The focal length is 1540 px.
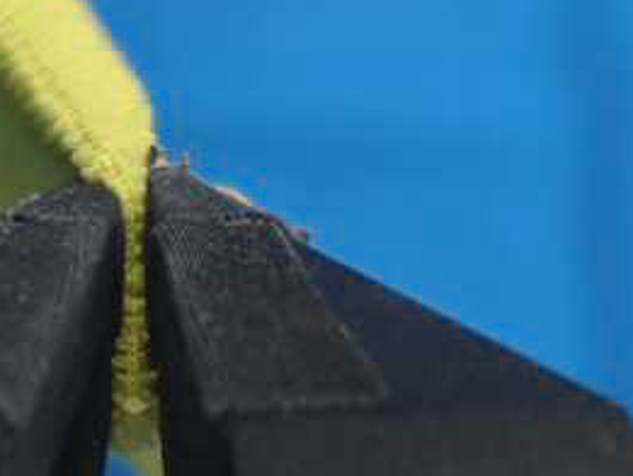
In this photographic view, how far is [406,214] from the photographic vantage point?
0.974 feet

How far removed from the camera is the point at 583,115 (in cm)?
30.5

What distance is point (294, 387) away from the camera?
0.088m

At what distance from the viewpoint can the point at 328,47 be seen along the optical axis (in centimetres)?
30.3

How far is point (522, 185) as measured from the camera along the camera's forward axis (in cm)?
30.0

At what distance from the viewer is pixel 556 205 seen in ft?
0.984

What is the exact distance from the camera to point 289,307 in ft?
0.341

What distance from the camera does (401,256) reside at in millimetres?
294

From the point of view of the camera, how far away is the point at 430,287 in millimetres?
293

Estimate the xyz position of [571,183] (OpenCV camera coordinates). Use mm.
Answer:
(48, -11, 301)
